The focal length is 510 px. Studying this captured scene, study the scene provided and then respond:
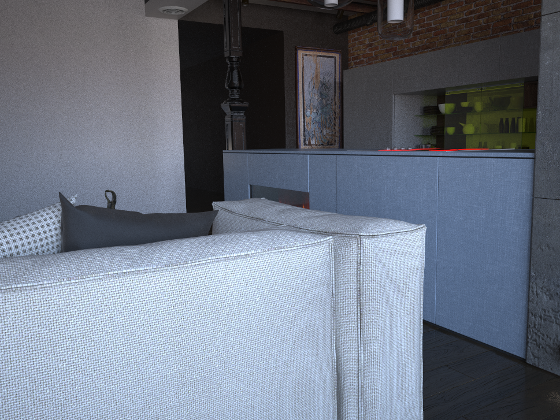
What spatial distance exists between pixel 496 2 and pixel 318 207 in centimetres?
368

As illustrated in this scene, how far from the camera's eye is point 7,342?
3.22ft

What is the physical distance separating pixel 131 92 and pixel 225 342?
5.46 metres

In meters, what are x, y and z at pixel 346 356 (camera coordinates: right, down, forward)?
(0.19, 0.41, 1.45)

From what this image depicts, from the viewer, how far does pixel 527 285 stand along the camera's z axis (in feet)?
6.63

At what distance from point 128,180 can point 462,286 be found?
4769 millimetres

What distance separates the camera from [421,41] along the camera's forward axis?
20.9 feet

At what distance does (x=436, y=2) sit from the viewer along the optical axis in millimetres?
5812

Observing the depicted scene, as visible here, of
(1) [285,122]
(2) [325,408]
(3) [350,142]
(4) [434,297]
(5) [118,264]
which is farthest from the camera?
(1) [285,122]

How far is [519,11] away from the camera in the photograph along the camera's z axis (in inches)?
204

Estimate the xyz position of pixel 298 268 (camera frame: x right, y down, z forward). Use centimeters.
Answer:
(5, 15, 131)

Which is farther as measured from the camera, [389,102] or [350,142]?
[350,142]

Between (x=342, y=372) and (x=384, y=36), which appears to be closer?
(x=342, y=372)

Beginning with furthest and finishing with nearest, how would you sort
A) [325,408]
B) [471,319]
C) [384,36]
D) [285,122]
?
[285,122], [384,36], [471,319], [325,408]

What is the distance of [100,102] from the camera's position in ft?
19.5

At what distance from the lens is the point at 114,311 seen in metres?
1.08

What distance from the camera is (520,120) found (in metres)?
4.87

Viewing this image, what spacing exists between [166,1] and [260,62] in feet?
7.86

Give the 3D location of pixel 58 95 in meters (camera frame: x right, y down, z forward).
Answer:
(-2.47, -1.27, 5.72)

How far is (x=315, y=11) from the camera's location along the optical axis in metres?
7.25

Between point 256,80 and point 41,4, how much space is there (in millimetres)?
3195

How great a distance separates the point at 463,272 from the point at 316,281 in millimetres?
1204

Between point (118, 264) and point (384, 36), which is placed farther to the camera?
point (384, 36)
